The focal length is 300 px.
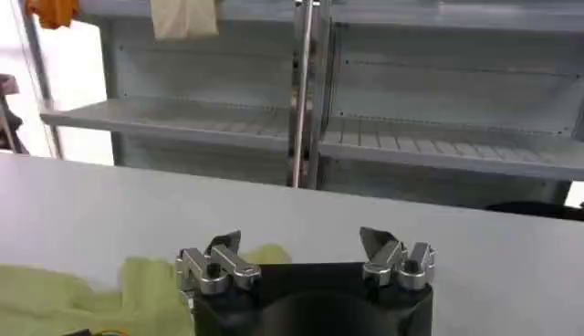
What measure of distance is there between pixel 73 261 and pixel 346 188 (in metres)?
1.12

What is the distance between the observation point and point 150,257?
0.30 meters

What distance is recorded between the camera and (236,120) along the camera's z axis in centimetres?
109.1

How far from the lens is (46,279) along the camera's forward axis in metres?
0.26

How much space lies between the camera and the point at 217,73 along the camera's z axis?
49.97 inches

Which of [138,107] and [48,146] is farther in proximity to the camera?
[48,146]

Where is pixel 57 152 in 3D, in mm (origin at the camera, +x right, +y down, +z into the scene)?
(-1486, -136, 1869)

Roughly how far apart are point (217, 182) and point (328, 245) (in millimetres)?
218

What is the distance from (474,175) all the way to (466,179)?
0.03 m

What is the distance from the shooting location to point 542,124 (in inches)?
43.66

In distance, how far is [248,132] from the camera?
974 mm

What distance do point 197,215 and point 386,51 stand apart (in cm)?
101.5

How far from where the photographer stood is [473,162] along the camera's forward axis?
2.783 ft

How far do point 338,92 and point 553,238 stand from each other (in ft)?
3.09

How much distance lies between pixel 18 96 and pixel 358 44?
6.563 feet

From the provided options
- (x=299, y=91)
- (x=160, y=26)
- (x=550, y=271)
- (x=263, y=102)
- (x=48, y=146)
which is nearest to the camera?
(x=550, y=271)

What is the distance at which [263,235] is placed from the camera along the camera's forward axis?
0.35m

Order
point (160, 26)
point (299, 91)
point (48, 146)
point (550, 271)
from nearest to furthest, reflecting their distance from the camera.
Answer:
point (550, 271)
point (299, 91)
point (160, 26)
point (48, 146)

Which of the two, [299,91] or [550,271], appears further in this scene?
[299,91]

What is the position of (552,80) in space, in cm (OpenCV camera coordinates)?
(90.6, -32.8, 105.5)

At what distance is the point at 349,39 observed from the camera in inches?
44.70

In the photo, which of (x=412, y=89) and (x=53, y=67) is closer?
(x=412, y=89)

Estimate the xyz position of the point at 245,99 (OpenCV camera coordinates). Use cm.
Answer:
(-21.2, -31.5, 129.0)
